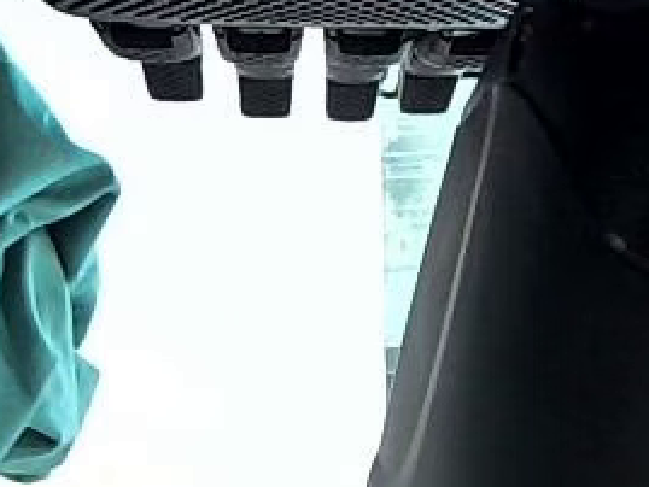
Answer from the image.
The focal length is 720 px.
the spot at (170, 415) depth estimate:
387 mm.
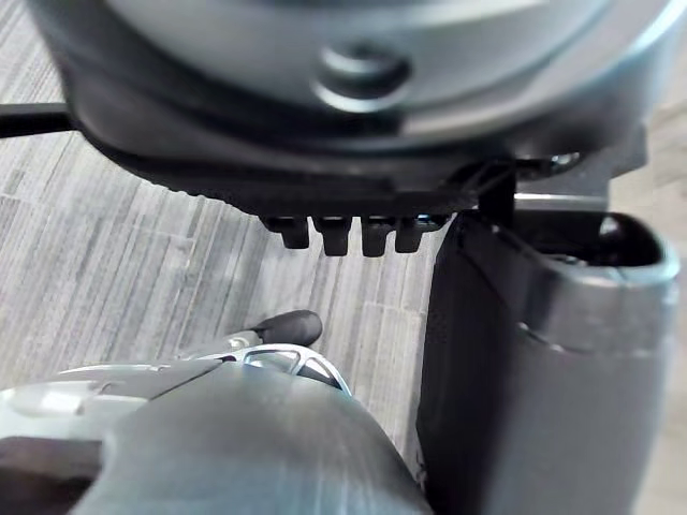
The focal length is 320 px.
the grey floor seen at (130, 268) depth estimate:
515 mm.
